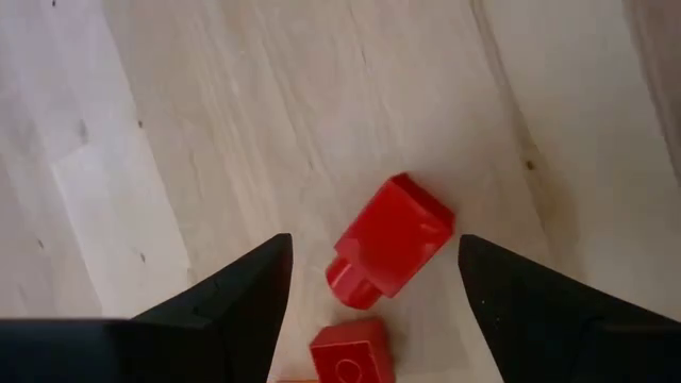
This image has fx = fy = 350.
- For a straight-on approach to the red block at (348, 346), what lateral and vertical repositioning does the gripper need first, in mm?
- 8 mm left, 61 mm down
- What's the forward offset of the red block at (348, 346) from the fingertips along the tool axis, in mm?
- 25 mm
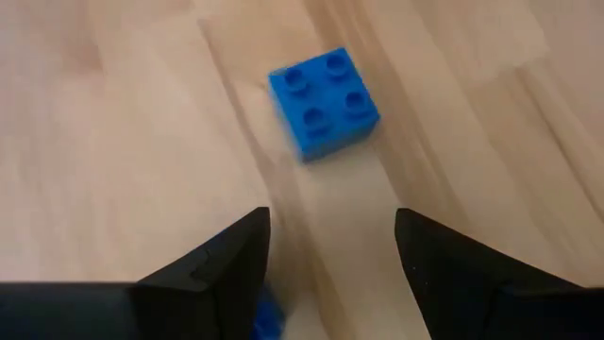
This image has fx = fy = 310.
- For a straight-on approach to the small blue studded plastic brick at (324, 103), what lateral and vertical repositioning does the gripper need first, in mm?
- 3 mm left, 41 mm up
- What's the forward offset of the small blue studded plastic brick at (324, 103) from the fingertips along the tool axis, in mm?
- 20 mm
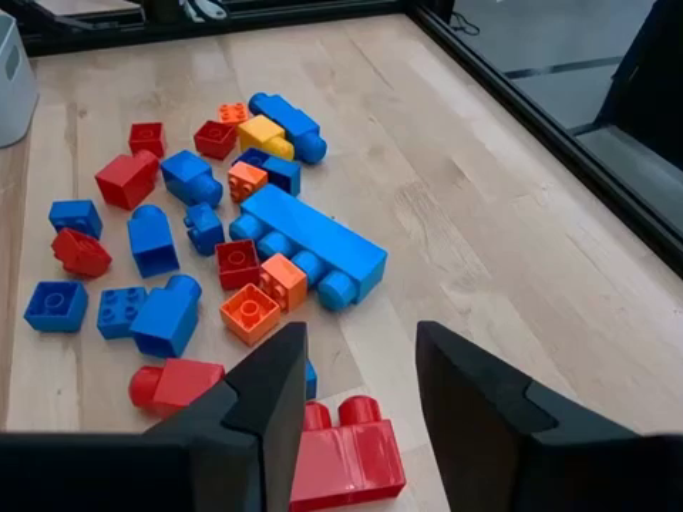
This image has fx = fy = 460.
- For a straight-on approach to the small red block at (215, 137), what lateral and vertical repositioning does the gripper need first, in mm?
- 115 mm left, 6 mm up
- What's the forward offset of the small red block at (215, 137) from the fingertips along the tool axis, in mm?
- 388 mm
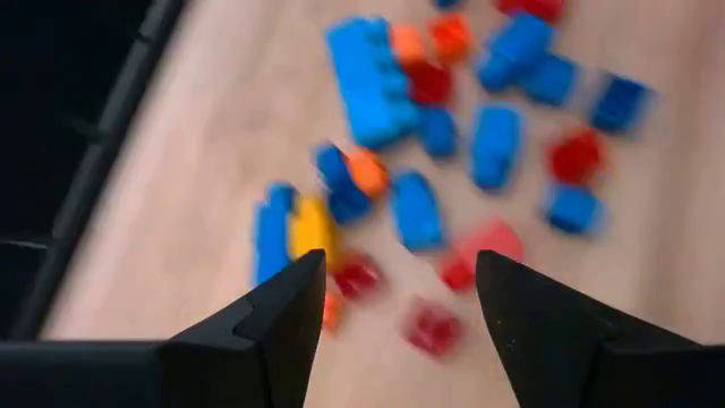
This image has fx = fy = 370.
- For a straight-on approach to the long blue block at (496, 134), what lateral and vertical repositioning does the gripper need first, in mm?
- 83 mm right, 15 mm up
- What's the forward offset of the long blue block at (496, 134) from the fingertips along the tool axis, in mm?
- 168 mm
